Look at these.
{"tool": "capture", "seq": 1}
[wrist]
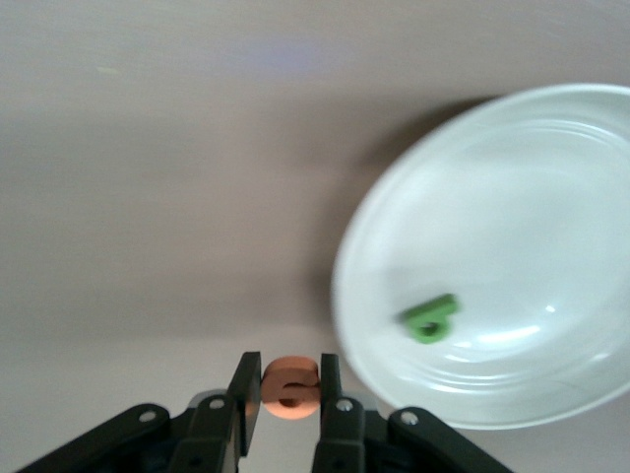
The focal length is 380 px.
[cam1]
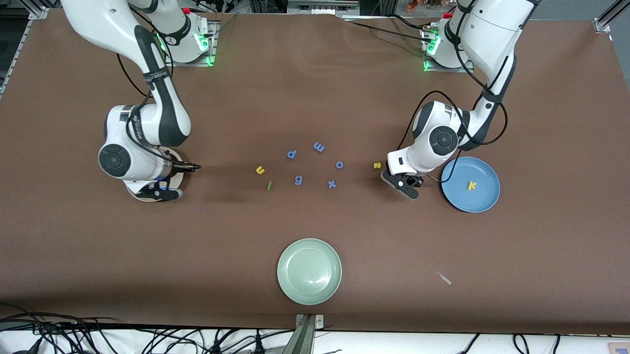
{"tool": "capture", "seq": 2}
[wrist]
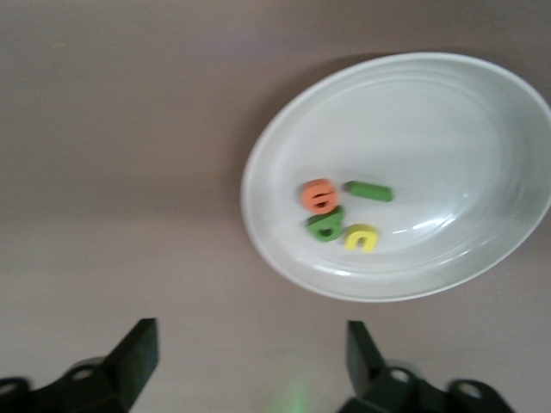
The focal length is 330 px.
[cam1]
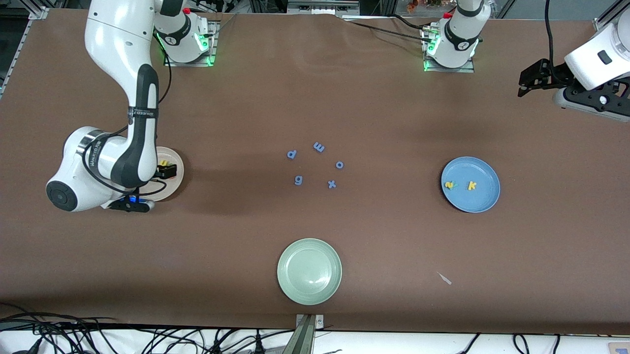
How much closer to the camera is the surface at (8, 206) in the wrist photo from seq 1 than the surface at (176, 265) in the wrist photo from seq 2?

11.5 cm

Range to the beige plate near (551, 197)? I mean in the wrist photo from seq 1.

19.4 cm

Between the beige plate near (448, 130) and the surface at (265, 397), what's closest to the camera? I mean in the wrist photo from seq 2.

The beige plate near (448, 130)

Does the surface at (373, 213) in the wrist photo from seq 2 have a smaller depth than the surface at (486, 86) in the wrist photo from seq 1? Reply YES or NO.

NO

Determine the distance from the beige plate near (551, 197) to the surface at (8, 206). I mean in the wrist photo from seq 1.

27.8 cm

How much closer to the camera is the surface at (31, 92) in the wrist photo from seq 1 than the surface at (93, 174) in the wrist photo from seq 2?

7.9 cm

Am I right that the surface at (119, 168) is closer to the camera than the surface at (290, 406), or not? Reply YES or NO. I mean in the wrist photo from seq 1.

NO

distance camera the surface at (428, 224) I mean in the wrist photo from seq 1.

19.7 cm

